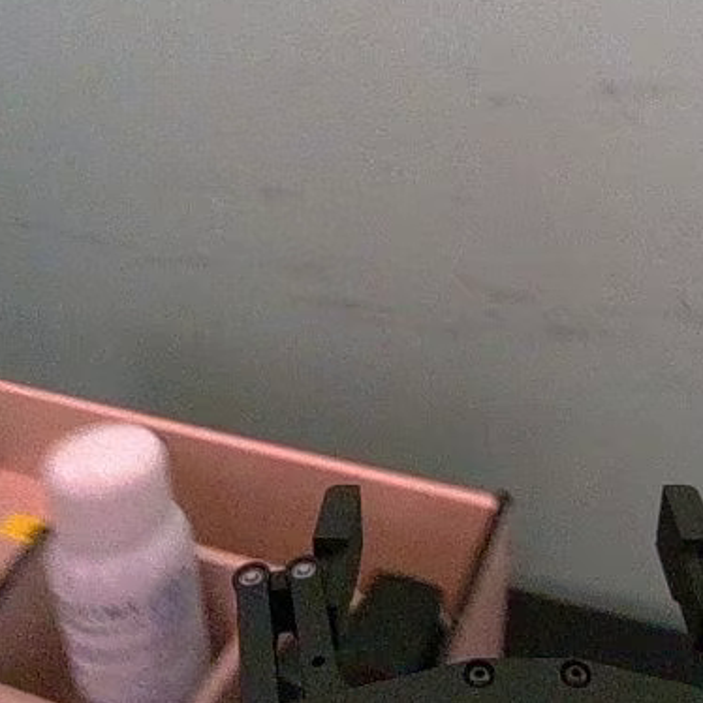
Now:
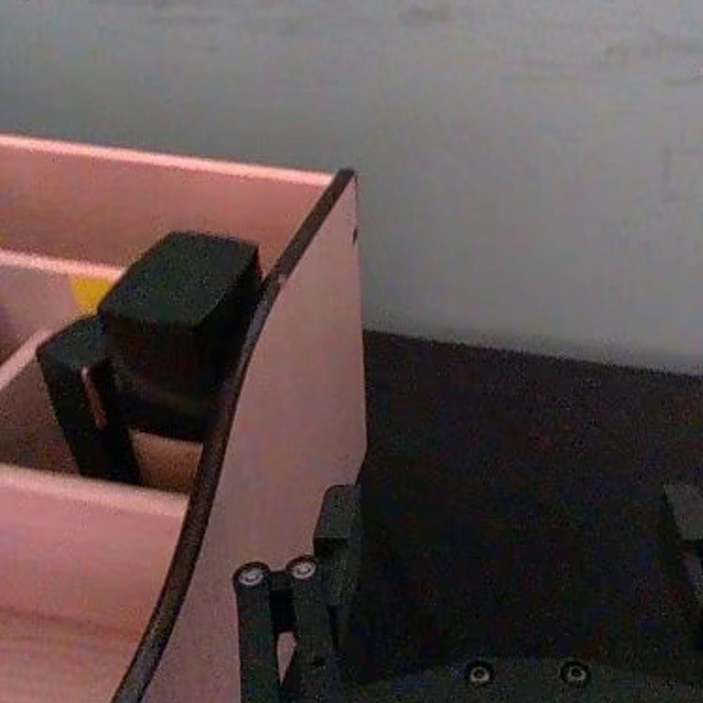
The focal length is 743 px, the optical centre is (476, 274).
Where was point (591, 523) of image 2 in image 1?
out of view
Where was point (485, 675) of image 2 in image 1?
on the gripper
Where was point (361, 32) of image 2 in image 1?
[510, 341]
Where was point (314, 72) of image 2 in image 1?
[467, 367]
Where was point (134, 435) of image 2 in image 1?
out of view
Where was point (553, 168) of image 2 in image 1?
[672, 459]
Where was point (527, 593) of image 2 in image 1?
out of view
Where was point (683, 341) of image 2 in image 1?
out of view
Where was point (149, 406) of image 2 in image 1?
out of view
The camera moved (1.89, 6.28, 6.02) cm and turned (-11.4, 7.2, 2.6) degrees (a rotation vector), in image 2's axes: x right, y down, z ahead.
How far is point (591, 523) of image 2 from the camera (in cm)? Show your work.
In image 1: out of view, so can't triangulate
Estimated depth ≈ 30.1 cm
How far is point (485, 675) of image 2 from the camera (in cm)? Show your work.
In image 1: it moves with the camera, so can't triangulate
Estimated depth ≈ 10.4 cm
